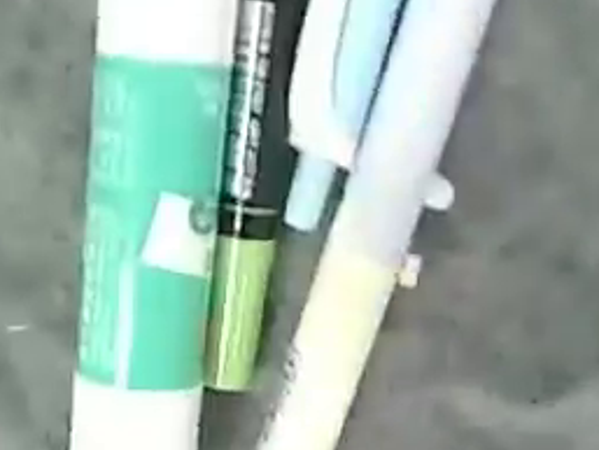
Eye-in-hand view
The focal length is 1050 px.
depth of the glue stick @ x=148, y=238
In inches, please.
6.2 inches

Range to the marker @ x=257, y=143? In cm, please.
16.2 centimetres

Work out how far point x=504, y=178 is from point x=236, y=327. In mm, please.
50 millimetres

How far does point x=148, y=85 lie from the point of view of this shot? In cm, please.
15.4 centimetres

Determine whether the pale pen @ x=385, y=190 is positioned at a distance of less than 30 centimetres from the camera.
Yep

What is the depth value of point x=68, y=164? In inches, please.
6.7 inches

